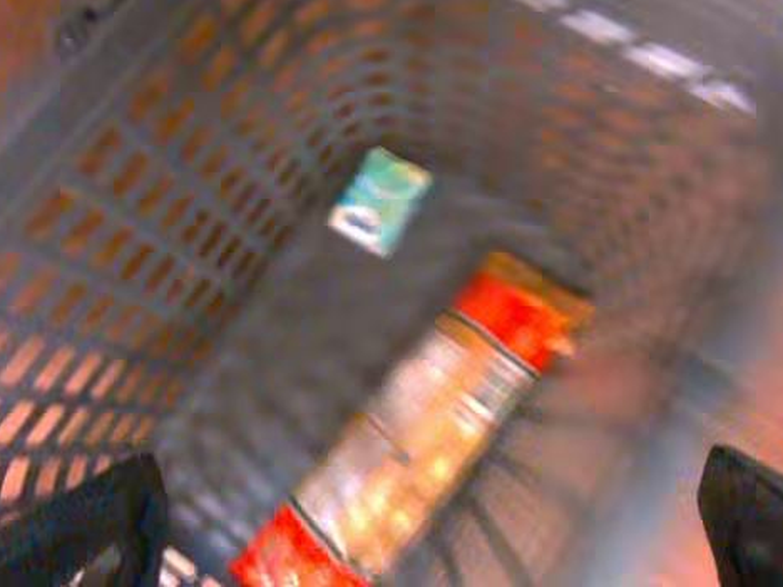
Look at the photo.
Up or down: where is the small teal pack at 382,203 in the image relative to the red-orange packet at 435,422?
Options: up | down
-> up
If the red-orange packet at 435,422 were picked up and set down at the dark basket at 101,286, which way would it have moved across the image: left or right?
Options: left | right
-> left
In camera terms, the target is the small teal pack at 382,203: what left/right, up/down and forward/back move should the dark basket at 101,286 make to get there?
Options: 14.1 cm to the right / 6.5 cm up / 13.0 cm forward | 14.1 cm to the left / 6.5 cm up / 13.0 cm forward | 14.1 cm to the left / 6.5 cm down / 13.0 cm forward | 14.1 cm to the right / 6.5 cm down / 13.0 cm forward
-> 14.1 cm to the right / 6.5 cm up / 13.0 cm forward
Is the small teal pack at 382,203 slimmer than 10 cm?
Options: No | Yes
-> Yes
